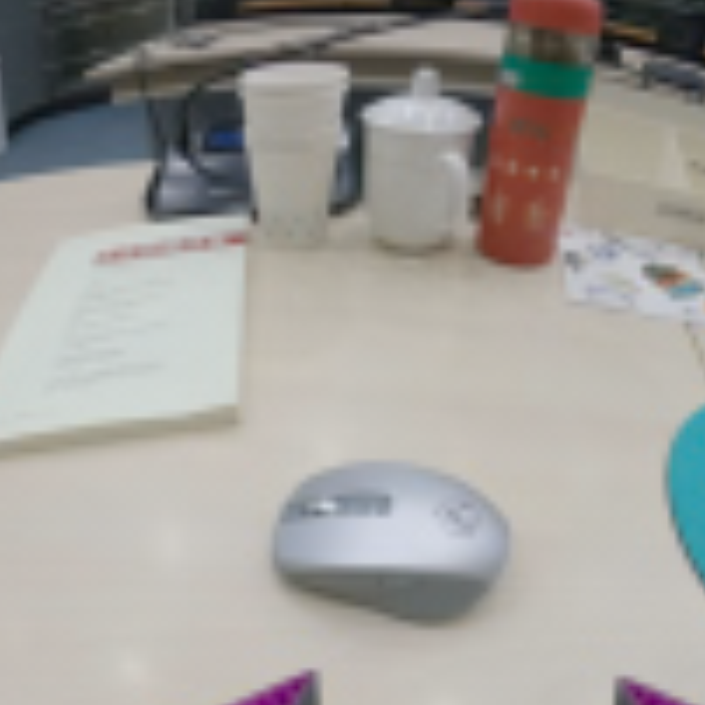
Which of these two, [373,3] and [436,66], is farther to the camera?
[373,3]

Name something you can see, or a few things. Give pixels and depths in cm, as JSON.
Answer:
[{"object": "worktop", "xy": [457, 380], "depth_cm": 35.7}]

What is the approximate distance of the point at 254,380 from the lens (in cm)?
35.9

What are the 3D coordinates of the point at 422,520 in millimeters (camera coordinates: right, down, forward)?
(27, 66, 234)

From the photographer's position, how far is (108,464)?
307 mm

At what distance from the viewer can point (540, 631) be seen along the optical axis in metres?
0.225

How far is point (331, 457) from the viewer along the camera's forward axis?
0.309 metres

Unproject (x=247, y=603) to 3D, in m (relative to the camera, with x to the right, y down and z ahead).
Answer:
(-0.047, 0.103, 0.241)

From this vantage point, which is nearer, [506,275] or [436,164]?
[436,164]

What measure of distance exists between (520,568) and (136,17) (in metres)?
5.365

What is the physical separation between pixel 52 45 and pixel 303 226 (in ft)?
17.892

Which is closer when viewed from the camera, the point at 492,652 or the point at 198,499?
the point at 492,652

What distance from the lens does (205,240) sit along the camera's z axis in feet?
1.594

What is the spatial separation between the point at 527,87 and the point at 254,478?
12.24 inches

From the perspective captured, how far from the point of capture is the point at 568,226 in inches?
21.01

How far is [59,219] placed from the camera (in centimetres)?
58.1

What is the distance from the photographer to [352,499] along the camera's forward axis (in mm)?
246

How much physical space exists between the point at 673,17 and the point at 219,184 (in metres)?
2.746
